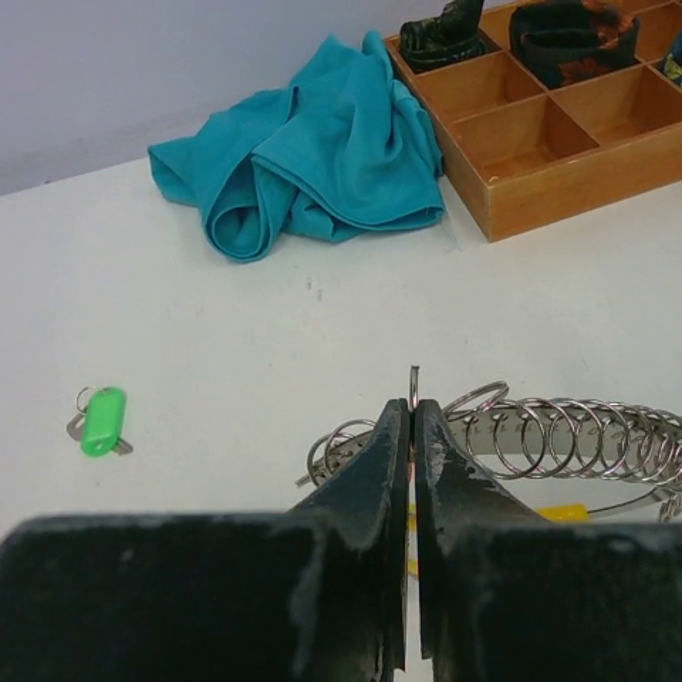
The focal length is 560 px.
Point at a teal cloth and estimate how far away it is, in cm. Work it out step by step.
Pixel: (330, 157)
Edges: (207, 236), (420, 107)
Span in the image = sqrt((420 - 207)^2 + (236 - 107)^2) = 249 px
Physical span ≈ 19.3 cm
Depth = focal length * physical span / span in the image = 560 * 19.3 / 249 = 43.4 cm
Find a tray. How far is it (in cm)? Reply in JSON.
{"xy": [534, 141], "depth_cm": 44.9}
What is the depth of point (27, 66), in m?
0.467
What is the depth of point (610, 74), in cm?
42.8
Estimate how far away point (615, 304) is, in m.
0.350
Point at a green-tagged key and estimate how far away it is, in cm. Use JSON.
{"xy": [103, 426], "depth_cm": 33.8}
